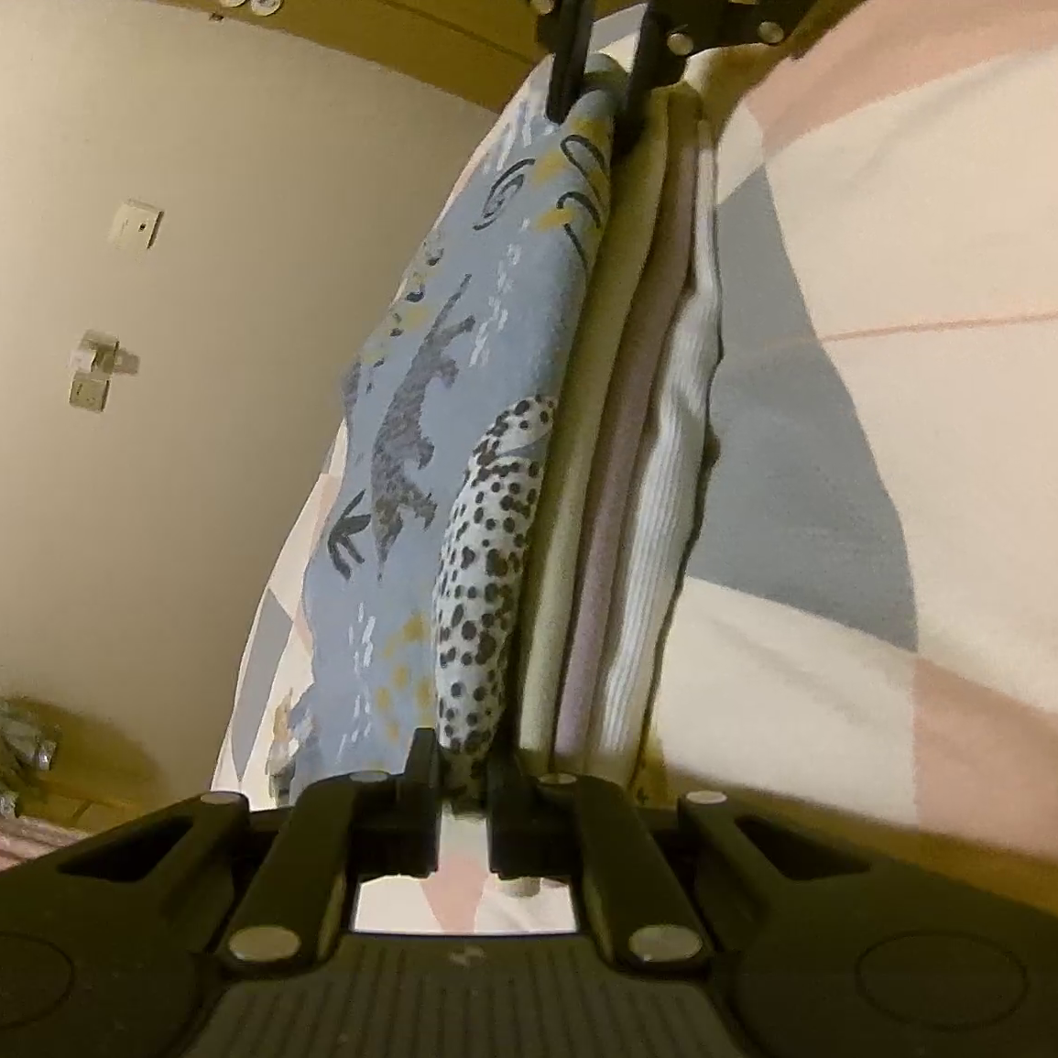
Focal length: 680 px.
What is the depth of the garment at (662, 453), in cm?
12.8
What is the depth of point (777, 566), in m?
0.097
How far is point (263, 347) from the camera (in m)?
1.324
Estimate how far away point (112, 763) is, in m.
1.824
